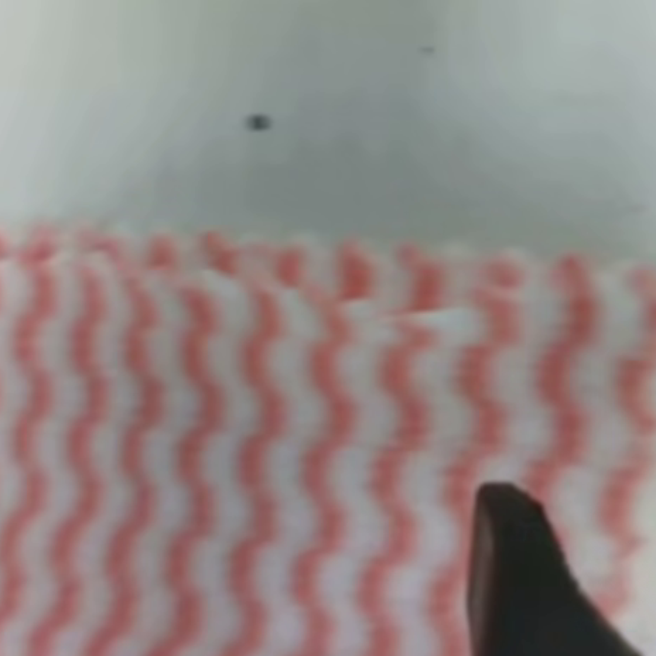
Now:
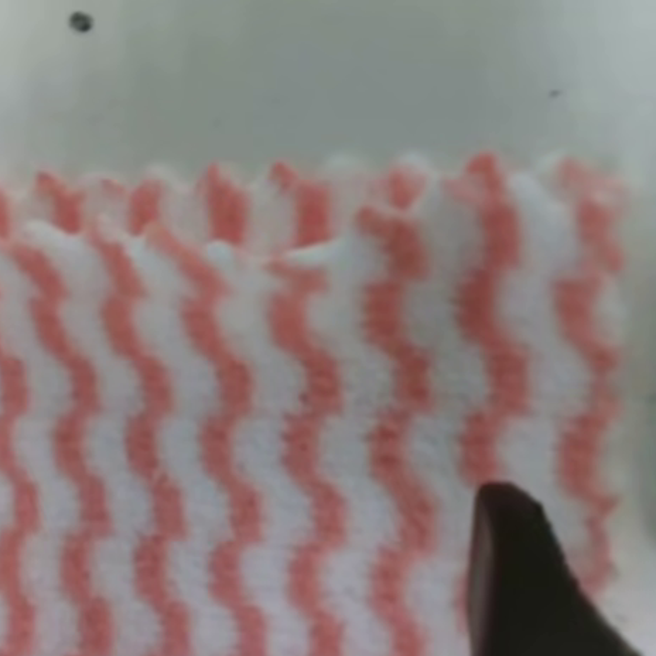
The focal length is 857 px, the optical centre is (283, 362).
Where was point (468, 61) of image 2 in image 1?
[554, 173]
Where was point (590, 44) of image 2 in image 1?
[653, 168]
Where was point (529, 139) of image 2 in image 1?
[600, 237]
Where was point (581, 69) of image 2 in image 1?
[645, 187]
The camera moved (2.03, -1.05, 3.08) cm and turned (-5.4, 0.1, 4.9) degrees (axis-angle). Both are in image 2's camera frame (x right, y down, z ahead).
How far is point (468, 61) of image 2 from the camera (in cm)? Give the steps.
Match in image 1: (554, 173)
Lens distortion: small
Corrected for the turn = (554, 173) rotated by (5.4, -0.1, -4.9) degrees = (539, 63)
Disparity in x = 539 - 468 = 71 px
Pixels from centre = 539 - 283 = 256 px
Depth = (focal length × move right - pixels from centre × move ahead) / disparity = (857 × 2.03 - 256 × 3.08) / 71 = (1739.71 - 788.48) / 71 = 951.23 / 71 = 13.4 cm
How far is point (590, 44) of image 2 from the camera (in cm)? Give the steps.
Match in image 1: (653, 168)
Lens distortion: small
Corrected for the turn = (653, 168) rotated by (5.4, -0.1, -4.9) degrees = (640, 49)
Disparity in x = 640 - 590 = 50 px
Pixels from centre = 640 - 283 = 357 px
Depth = (focal length × move right - pixels from centre × move ahead) / disparity = (857 × 2.03 - 357 × 3.08) / 50 = (1739.71 - 1099.56) / 50 = 640.15 / 50 = 12.8 cm
